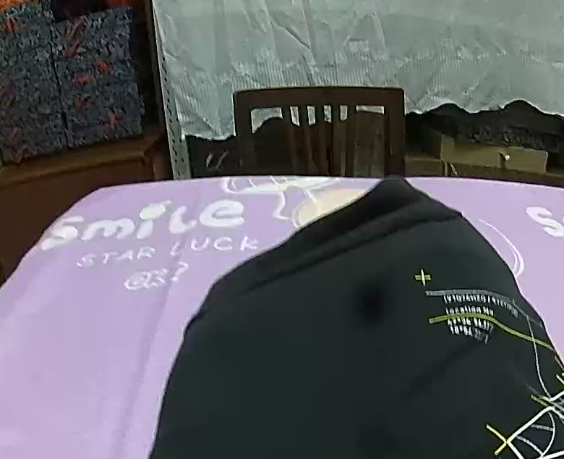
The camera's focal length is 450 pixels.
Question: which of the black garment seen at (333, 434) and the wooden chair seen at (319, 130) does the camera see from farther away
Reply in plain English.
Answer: The wooden chair is farther.

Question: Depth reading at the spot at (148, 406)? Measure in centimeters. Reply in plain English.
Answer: The depth is 25.3 cm.

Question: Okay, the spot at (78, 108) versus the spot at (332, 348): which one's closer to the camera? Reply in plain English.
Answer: the spot at (332, 348)

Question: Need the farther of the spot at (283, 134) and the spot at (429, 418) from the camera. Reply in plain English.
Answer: Looks like the spot at (283, 134).

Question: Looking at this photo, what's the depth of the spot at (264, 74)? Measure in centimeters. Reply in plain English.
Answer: Close to 100.7 cm.

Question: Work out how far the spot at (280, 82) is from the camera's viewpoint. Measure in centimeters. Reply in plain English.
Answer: Around 101.8 cm.

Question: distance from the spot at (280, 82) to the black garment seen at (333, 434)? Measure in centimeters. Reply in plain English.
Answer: Close to 97.8 cm.

